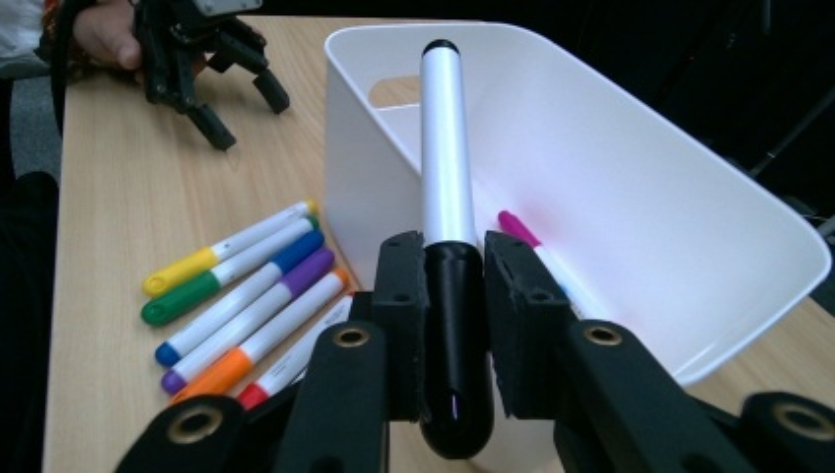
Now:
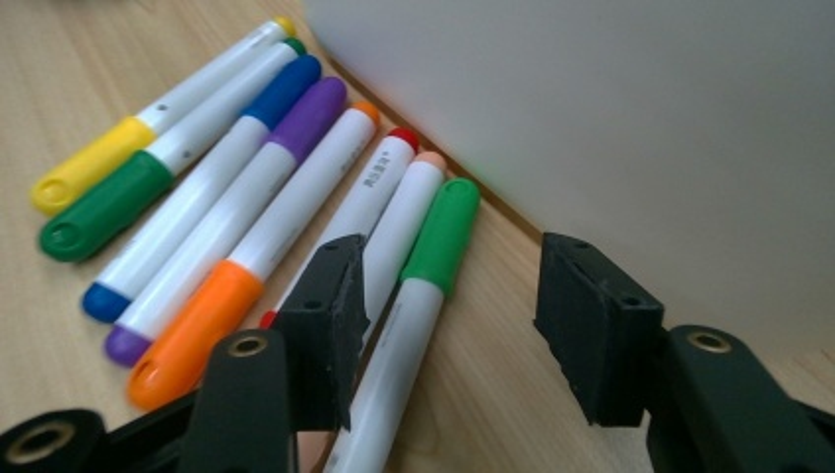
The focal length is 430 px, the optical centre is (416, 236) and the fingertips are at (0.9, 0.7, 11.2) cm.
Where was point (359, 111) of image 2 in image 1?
[336, 275]
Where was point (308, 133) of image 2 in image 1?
[304, 281]
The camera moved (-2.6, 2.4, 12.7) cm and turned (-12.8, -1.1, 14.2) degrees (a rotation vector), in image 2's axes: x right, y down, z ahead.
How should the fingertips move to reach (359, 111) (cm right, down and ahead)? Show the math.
Same point in image 1: (336, 275)
Lens distortion: small
Without the rotation = (336, 275) rotated by (12.8, 1.1, -14.2) degrees = (345, 197)
Shift in y = 197 - 111 = 86 px
Pixels from centre = 197 - 236 = -39 px
Depth = (focal length * move down - pixels from centre * move ahead) / shift = (430 * 2.4 - (-39) * 12.7) / 86 = (1032 - (-495.3)) / 86 = 1527.3 / 86 = 17.8 cm
Right of the camera = (x - centre x) * depth / focal length = (359 - 416) * 17.8 / 430 = -2.4 cm
Down from the camera = (y - centre y) * depth / focal length = (111 - 236) * 17.8 / 430 = -5.2 cm
From the fingertips = (right, down, depth) - fingertips = (-2.4, -5.2, 17.8) - (0.9, 0.7, 11.2) = (-3.3, -5.9, 6.6) cm
Would closing now pinch that exact spot? no
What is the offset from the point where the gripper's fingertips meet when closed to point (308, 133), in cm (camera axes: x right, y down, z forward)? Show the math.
Same point in image 1: (304, 281)
Lens distortion: small
Without the rotation = (304, 281) rotated by (12.8, 1.1, -14.2) degrees = (316, 210)
Shift in y = 210 - 133 = 77 px
Pixels from centre = 210 - 236 = -26 px
Depth = (focal length * move down - pixels from centre * move ahead) / shift = (430 * 2.4 - (-26) * 12.7) / 77 = (1032 - (-330.2)) / 77 = 1362.2 / 77 = 17.7 cm
Right of the camera = (x - centre x) * depth / focal length = (308 - 416) * 17.7 / 430 = -4.4 cm
Down from the camera = (y - centre y) * depth / focal length = (133 - 236) * 17.7 / 430 = -4.2 cm
From the fingertips = (right, down, depth) - fingertips = (-4.4, -4.2, 17.7) - (0.9, 0.7, 11.2) = (-5.3, -4.9, 6.5) cm
Would closing now pinch that exact spot? no
